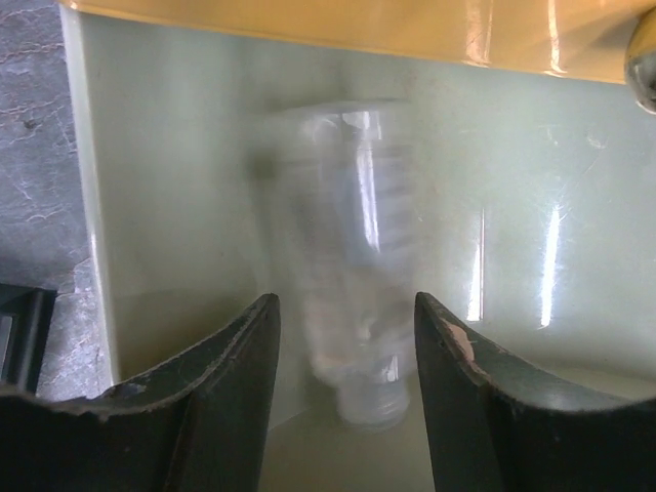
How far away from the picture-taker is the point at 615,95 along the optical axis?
17.2cm

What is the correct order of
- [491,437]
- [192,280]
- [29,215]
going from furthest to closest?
1. [29,215]
2. [192,280]
3. [491,437]

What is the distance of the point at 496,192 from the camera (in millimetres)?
181

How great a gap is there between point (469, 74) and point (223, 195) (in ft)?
0.353

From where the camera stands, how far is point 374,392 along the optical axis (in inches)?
6.24

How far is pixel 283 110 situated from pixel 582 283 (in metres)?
0.145

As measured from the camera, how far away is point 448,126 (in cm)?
17.6

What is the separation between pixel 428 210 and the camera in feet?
0.577

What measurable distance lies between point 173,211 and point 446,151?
107 mm

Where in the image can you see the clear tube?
(356, 257)

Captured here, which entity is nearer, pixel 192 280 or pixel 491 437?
pixel 491 437

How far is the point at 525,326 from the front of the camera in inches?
7.42

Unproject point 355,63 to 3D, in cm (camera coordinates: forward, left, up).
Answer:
(16.2, -1.0, 6.7)

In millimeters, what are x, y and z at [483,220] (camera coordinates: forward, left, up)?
(182, -65, 10)

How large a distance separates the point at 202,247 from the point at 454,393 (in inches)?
3.54

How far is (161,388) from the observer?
0.245 ft

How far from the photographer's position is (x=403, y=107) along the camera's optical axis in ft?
0.556

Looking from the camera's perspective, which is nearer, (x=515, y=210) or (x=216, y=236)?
(x=216, y=236)
